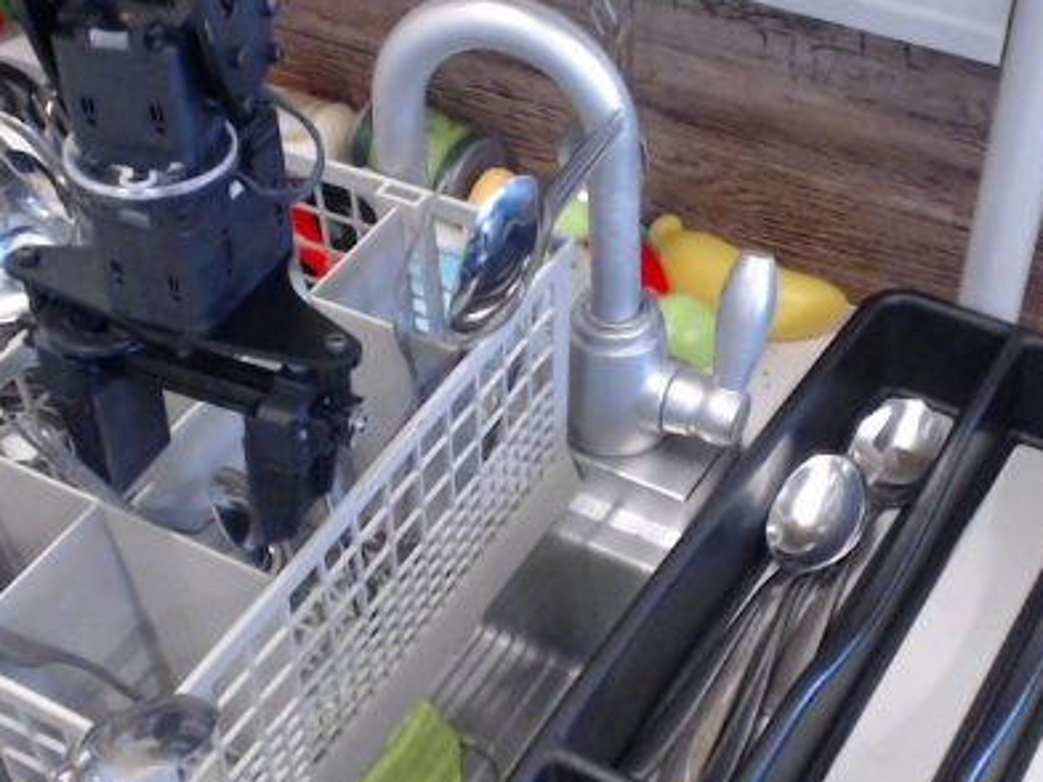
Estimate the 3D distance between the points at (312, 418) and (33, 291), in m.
0.085
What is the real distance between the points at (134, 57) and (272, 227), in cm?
7.3
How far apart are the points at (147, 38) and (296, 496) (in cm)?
12.6
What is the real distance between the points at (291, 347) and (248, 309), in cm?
1.9
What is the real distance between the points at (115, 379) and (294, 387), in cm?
6.5
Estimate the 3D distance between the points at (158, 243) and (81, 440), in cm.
8.4
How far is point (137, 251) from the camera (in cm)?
39.1
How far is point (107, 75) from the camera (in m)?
0.357
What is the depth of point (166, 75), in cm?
35.5
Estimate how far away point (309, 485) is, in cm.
45.0
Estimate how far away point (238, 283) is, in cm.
41.1
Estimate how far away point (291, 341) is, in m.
0.405
